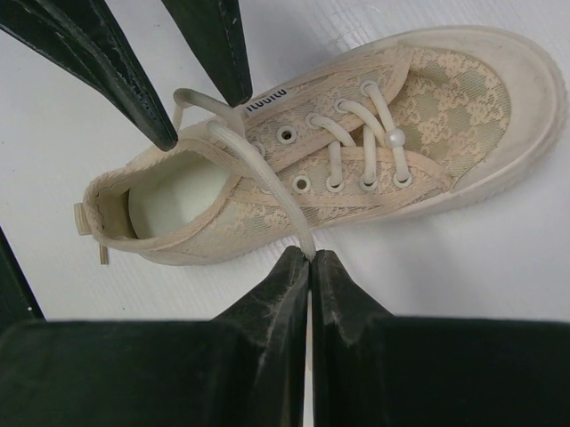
Seen from the camera, the surface at [141, 299] lies at a depth of 27.9 cm.
In camera coordinates, the surface at [405, 45] has a depth of 18.0 cm.
In the real scene, the surface at [405, 45] and the surface at [40, 212] are separated by 28.2 cm, point to point.
Between the surface at [277, 131] and the surface at [141, 299], the distance is 17.1 cm.
From the surface at [308, 129] to the surface at [343, 240] it is 8.3 cm.
